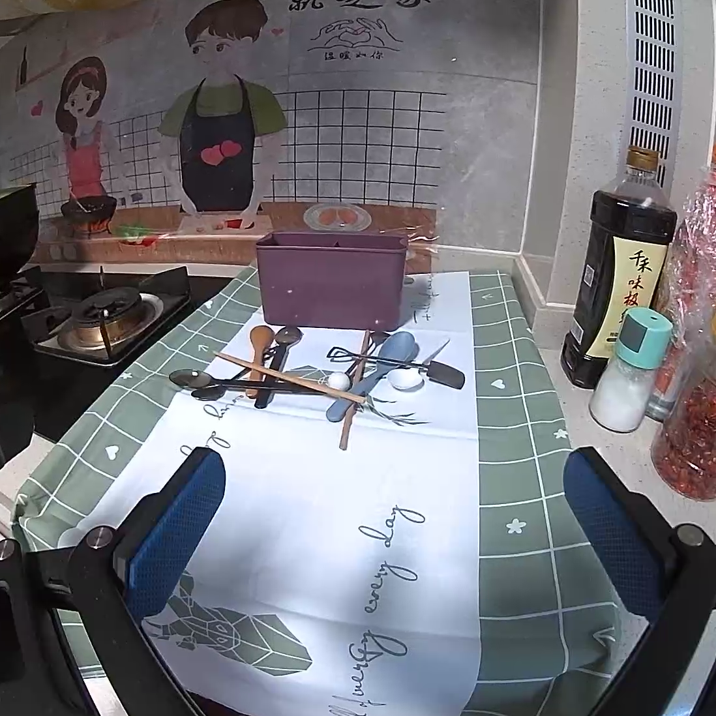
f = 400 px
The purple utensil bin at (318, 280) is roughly 18 centimeters across.
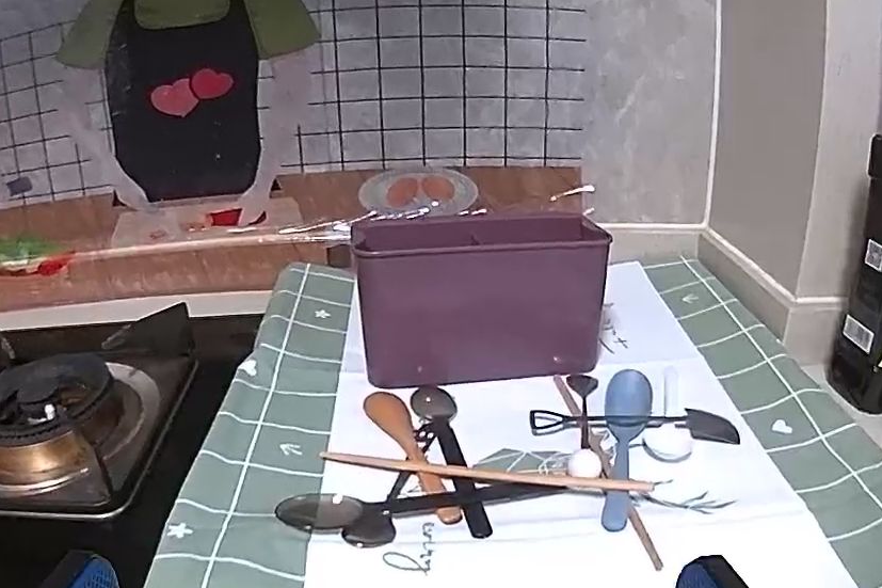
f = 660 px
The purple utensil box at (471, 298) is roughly 18 centimeters across.
